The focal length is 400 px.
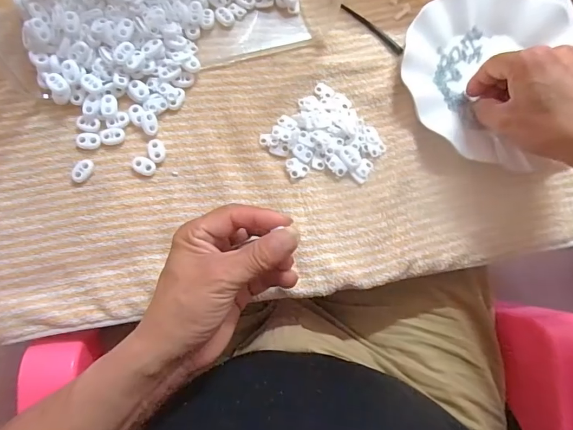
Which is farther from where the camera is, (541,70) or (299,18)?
(299,18)

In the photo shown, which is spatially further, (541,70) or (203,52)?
(203,52)

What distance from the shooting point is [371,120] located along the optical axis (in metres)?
0.396

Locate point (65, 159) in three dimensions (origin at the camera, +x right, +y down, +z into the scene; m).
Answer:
(-0.205, -0.051, 0.344)

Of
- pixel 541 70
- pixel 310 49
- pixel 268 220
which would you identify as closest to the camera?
pixel 268 220

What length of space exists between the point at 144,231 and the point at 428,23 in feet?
1.098

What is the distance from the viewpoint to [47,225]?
0.334 metres

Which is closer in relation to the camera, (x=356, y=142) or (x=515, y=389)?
(x=356, y=142)

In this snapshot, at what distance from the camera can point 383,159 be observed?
0.392 meters

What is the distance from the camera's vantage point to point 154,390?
0.278 m

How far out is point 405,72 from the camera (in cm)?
38.7

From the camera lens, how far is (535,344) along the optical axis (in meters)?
0.422

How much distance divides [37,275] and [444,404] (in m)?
0.388

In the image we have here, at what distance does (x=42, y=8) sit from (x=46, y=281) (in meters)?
0.246

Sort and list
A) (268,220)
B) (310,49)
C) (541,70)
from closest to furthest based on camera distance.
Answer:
(268,220), (541,70), (310,49)

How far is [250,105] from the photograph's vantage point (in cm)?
38.0

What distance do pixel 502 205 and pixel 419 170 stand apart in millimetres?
77

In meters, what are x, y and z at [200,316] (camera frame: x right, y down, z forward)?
(-0.057, 0.066, 0.262)

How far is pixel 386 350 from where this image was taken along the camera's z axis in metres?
0.432

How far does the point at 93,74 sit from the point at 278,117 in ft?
0.586

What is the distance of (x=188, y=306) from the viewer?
0.261 metres

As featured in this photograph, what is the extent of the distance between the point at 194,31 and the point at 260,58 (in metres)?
0.071

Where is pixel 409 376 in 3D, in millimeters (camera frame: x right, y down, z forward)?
(114, 152, 423)
